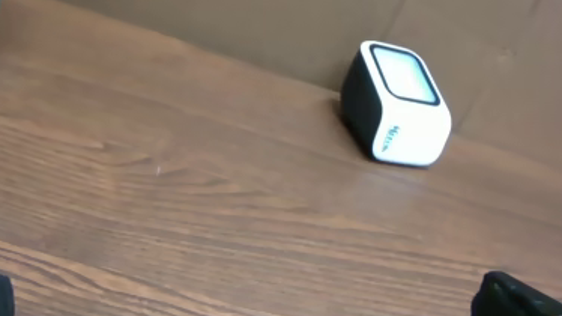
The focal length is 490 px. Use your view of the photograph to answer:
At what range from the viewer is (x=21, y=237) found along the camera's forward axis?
0.286 m

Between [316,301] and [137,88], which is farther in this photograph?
[137,88]

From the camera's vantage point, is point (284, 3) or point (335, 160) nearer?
point (335, 160)

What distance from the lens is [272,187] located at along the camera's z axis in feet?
1.387

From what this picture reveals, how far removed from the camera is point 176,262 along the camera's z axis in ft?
1.042

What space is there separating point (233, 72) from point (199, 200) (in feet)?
0.797

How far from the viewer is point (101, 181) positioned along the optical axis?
349mm

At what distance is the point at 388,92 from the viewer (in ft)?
1.663

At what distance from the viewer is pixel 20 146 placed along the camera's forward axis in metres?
0.344

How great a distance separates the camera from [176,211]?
1.165 ft

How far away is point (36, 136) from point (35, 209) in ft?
0.261

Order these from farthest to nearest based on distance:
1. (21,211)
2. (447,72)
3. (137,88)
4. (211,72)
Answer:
(447,72) → (211,72) → (137,88) → (21,211)

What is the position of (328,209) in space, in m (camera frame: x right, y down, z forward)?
(0.039, 0.043, 0.425)

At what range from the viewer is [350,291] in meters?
0.358

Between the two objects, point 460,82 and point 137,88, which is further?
point 460,82

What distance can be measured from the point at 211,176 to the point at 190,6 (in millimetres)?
284

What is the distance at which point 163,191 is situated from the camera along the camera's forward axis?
1.199ft

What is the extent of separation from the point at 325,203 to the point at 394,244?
6.5cm

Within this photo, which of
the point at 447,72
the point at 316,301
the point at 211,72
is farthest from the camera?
the point at 447,72

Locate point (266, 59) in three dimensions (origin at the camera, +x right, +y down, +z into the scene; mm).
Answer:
(-19, -128, 628)

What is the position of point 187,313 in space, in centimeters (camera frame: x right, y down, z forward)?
(-5.6, 9.1, 29.0)

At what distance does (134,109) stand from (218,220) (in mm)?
148

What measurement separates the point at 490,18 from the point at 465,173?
0.189 m
